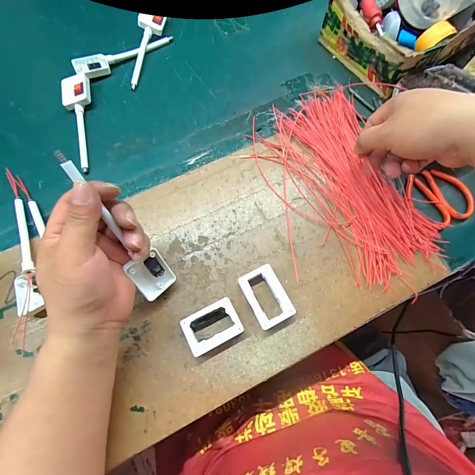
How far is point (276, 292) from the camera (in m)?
0.29
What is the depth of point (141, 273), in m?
0.24
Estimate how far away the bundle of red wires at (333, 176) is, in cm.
34.8
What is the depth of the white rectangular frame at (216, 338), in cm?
29.0
